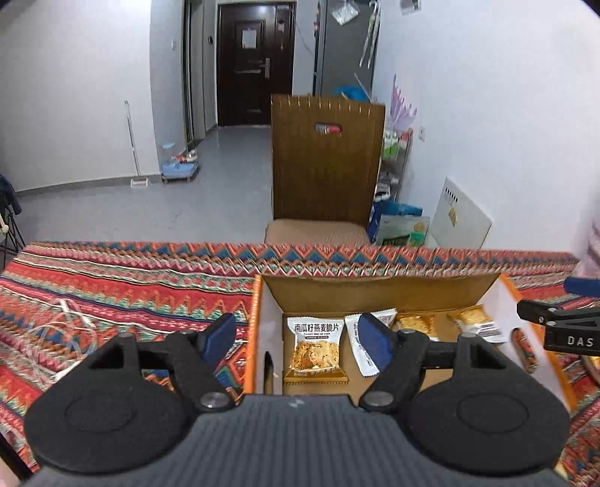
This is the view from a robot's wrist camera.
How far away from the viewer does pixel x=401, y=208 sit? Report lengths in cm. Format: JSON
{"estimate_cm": 151}

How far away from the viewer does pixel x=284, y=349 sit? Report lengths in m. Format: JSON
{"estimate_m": 0.29}

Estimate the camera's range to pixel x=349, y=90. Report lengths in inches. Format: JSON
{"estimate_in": 84}

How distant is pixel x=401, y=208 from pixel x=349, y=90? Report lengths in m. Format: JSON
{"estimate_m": 1.30}

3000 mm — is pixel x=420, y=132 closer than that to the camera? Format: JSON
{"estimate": true}

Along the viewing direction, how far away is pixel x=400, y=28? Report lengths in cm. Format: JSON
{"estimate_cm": 149}

